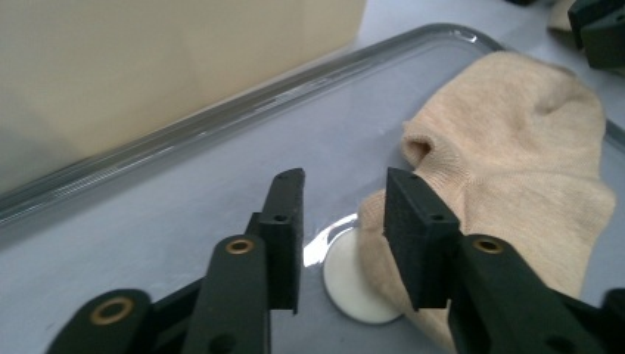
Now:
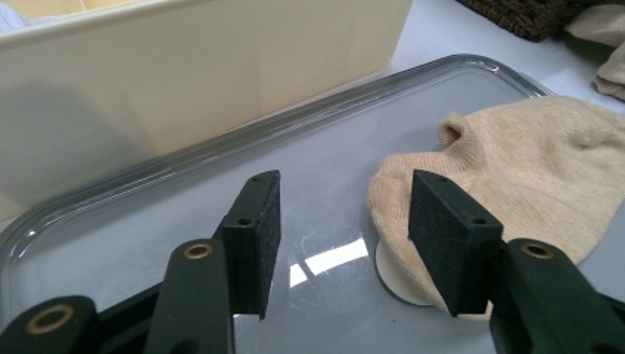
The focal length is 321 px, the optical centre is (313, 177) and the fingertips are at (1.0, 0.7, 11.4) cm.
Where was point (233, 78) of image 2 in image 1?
[160, 66]
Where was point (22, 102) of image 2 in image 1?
out of view
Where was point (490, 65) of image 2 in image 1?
[467, 35]
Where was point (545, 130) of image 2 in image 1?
[509, 105]
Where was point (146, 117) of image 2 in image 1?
[54, 115]
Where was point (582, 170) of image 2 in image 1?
[554, 136]
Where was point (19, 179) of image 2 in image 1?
out of view
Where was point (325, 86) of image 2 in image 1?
[281, 67]
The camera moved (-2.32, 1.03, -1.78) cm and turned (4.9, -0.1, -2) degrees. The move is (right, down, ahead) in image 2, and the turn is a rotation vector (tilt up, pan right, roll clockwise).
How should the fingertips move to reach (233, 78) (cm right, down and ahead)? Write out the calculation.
Same point in image 1: (160, 66)
Lens distortion: small
Corrected for the turn = (160, 66) rotated by (-4.9, 0.1, 2) degrees = (168, 91)
Shift in x = 168 - 233 = -65 px
Pixels from centre = 168 - 313 = -145 px
Depth = (focal length × move right - pixels from centre × move ahead) / shift = (321 × (-2.32) - (-145) × (-1.78)) / (-65) = (-744.72 - 258.1) / (-65) = -1002.82 / (-65) = 15.4 cm
Right of the camera = (x - centre x) × depth / focal length = (233 - 313) × 15.4 / 321 = -3.8 cm
Down from the camera = (y - centre y) × depth / focal length = (78 - 177) × 15.4 / 321 = -4.7 cm
Offset = (right, down, depth) - fingertips = (-3.8, -4.7, 15.4) - (1.0, 0.7, 11.4) = (-4.8, -5.4, 4.0) cm
Between the fingers? no
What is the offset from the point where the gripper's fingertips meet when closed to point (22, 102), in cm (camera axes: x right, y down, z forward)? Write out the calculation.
Same point in image 1: out of view, so can't triangulate
Depth ≈ 10.6 cm
Right of the camera = (x - centre x) × depth / focal length = (22 - 313) × 10.6 / 321 = -9.6 cm
Down from the camera = (y - centre y) × depth / focal length = (102 - 177) × 10.6 / 321 = -2.5 cm
Offset = (right, down, depth) - fingertips = (-9.6, -2.5, 10.6) - (1.0, 0.7, 11.4) = (-10.6, -3.2, -0.8) cm
Between the fingers? no
